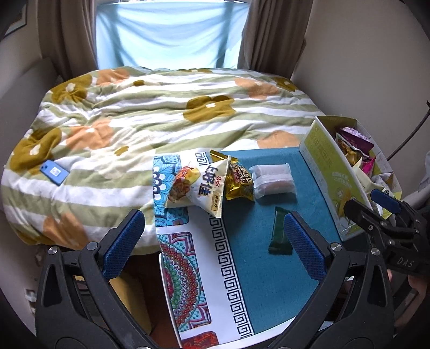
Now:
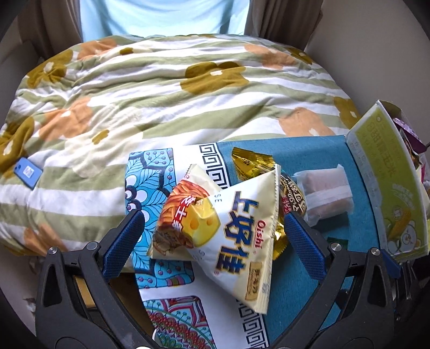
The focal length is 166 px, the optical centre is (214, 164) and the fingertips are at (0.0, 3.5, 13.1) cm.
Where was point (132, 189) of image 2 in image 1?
[157, 173]
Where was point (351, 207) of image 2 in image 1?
[294, 189]
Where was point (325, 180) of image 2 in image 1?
[269, 170]
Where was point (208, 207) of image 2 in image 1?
[196, 170]
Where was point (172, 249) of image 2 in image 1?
[178, 199]
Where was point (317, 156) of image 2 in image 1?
[270, 159]
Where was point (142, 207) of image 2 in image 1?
[162, 182]
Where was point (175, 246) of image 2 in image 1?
[180, 196]
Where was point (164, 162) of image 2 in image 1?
[175, 161]
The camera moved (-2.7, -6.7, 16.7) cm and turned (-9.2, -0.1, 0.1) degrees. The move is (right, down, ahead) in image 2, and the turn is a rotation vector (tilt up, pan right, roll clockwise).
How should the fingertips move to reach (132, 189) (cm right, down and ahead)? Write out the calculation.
Same point in image 1: (157, 173)
Lens distortion: small
Without the rotation = (157, 173) rotated by (9.2, 0.1, -0.1) degrees = (157, 146)
Disparity in y = 146 - 189 = -43 px
Pixels from centre = 146 - 164 = -18 px
Depth = (focal length · move down - pixels from centre · move ahead) / disparity = (166 · (-6.7) - (-18) · 16.7) / (-43) = (-1112.2 - (-300.6)) / (-43) = -811.6 / (-43) = 18.9 cm
Right of the camera ≈ -10.4 cm
Down from the camera ≈ 3.1 cm
Offset = (right, down, depth) - fingertips = (-10.4, 3.1, 18.9) - (0.0, 3.5, 13.1) = (-10.4, -0.4, 5.8) cm
Between the fingers? no
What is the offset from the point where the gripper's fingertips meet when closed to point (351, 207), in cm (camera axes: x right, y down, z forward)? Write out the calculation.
Same point in image 1: (294, 189)
Lens distortion: too large to triangulate
Depth ≈ 18.5 cm
Right of the camera ≈ 21.3 cm
Down from the camera ≈ 6.7 cm
Offset = (right, down, depth) - fingertips = (21.3, 6.7, 18.5) - (0.0, 3.5, 13.1) = (21.3, 3.2, 5.4) cm
Between the fingers? no
